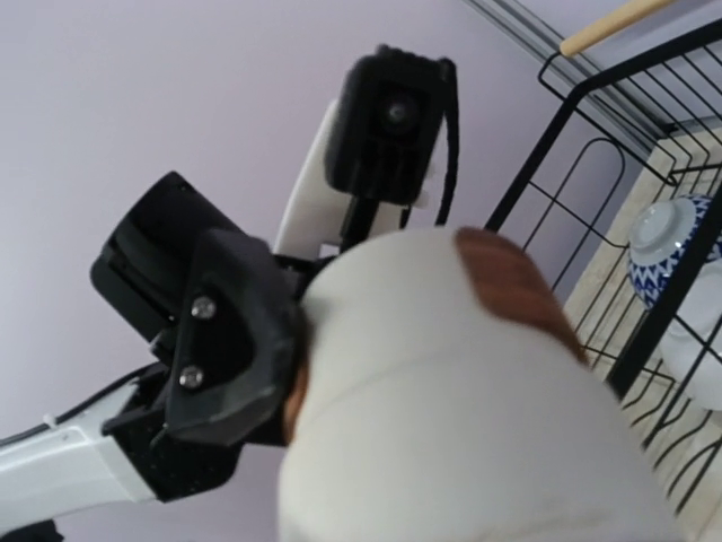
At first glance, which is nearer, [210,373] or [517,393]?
[517,393]

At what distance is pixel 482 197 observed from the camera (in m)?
0.682

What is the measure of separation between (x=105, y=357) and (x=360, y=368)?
1.912ft

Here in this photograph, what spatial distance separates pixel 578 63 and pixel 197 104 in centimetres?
46.3

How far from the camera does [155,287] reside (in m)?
0.266

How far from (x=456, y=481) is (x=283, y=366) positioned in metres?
0.047

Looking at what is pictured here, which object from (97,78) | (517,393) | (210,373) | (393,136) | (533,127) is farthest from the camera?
(533,127)

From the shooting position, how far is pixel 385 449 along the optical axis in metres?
0.089

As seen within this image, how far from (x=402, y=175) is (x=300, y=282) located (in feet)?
0.176

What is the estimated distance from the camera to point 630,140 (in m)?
0.708

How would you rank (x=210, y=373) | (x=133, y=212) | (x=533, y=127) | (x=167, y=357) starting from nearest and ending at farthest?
(x=210, y=373) → (x=133, y=212) → (x=167, y=357) → (x=533, y=127)

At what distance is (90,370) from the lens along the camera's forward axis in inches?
23.94

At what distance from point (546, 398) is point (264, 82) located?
597mm

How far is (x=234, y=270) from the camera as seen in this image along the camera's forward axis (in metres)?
0.151

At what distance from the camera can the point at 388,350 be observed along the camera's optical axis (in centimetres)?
10.6

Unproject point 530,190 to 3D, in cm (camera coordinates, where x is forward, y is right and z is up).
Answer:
(69.2, 21.7, 10.0)

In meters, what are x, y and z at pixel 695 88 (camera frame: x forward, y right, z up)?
(0.578, 0.385, 0.206)

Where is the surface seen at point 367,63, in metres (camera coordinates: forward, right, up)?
(0.190, 0.004, 0.071)

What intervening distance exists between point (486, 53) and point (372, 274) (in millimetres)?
630

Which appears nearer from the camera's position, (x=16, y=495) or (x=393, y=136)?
(x=393, y=136)

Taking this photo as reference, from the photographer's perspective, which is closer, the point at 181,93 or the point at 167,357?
the point at 167,357

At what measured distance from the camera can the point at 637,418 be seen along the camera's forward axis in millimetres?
434

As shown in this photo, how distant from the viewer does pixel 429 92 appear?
197 millimetres
